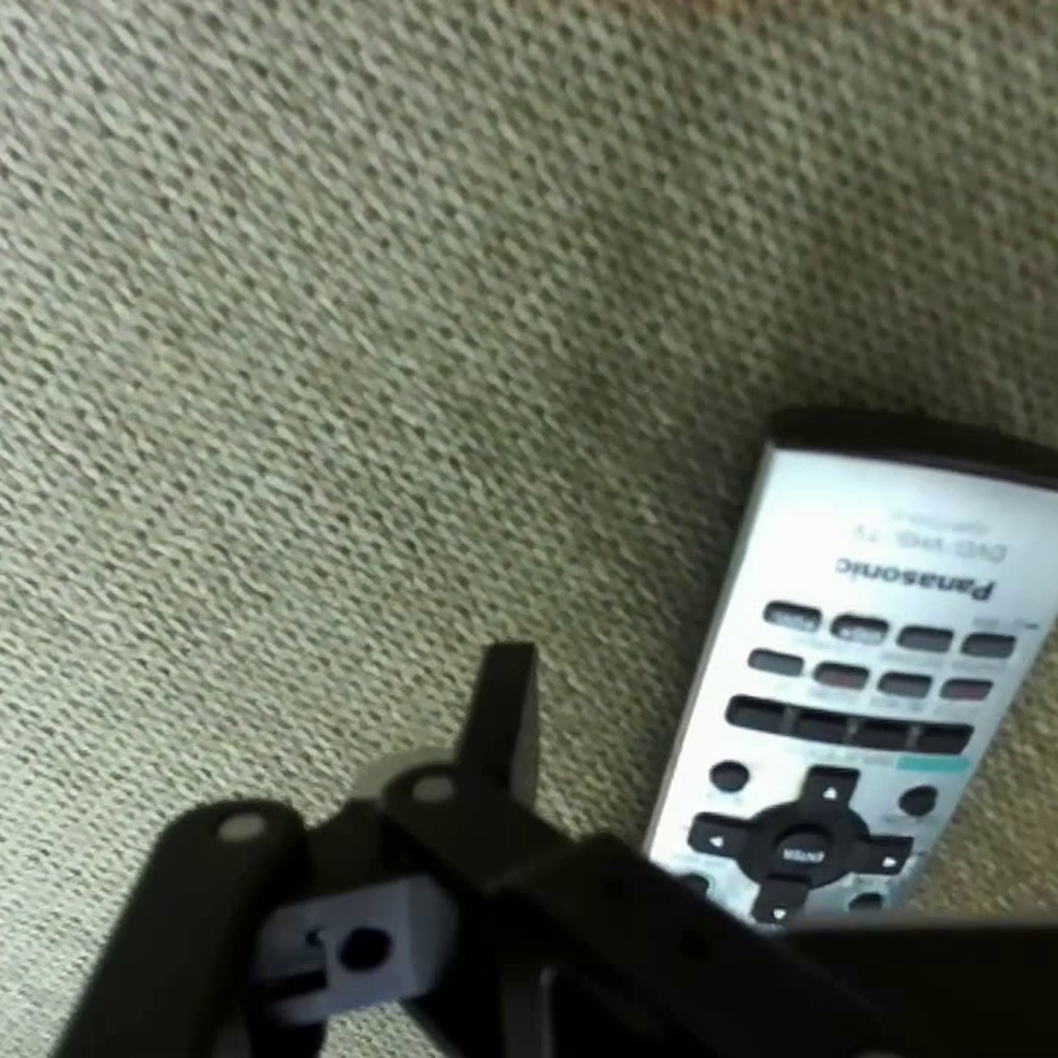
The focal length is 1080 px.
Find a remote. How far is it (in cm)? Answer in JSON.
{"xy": [920, 526], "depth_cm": 15.0}
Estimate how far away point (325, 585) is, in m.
0.18
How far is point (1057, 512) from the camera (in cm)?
14.9
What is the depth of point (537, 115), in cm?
14.5
